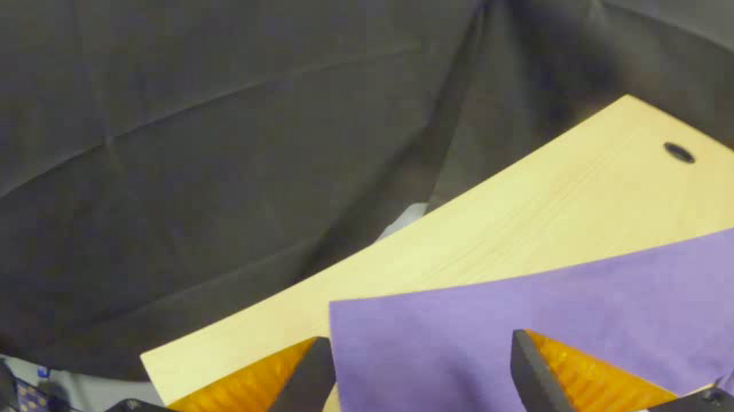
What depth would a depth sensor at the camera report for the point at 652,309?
Roughly 21.2 cm from the viewpoint.
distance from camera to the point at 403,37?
The point at 403,37 sits about 74.6 cm away.
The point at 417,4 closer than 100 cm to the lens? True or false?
true
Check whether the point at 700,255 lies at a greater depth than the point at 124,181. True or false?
false
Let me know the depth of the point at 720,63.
I'd estimate 38.8 cm.
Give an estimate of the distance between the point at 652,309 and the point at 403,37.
About 76.8 cm apart.
